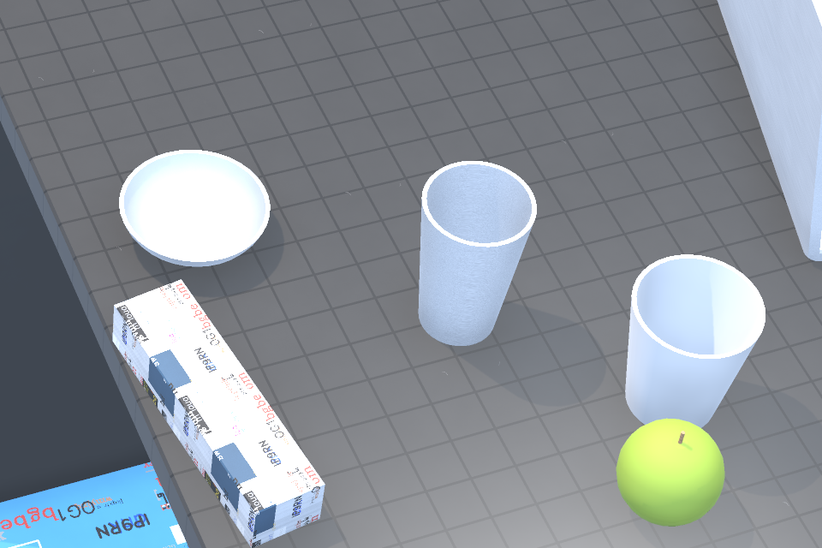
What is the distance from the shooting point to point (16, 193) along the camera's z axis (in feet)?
7.681

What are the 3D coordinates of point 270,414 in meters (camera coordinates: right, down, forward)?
(-0.087, 0.087, 1.606)

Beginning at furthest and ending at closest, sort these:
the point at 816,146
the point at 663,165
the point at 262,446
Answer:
1. the point at 663,165
2. the point at 816,146
3. the point at 262,446

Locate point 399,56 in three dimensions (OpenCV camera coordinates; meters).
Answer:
(-0.008, -0.157, 1.879)

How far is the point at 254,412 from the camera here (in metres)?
1.605

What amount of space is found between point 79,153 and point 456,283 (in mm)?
300

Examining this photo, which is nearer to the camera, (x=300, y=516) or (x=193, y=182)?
(x=300, y=516)

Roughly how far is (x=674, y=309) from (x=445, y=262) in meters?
0.158

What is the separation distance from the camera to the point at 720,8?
1.948 m

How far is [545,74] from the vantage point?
1.884 meters

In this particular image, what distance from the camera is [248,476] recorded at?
1.573 metres

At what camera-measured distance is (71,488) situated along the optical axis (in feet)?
8.888

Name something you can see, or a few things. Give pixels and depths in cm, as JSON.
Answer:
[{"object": "cup", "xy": [689, 322], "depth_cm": 169.0}, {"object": "box", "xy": [217, 413], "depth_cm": 160.1}]

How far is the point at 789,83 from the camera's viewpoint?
69.01 inches

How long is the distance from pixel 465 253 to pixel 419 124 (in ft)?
0.765

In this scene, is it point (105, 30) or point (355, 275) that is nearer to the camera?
point (355, 275)

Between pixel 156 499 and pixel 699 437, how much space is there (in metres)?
1.201

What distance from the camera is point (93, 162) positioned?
5.830ft
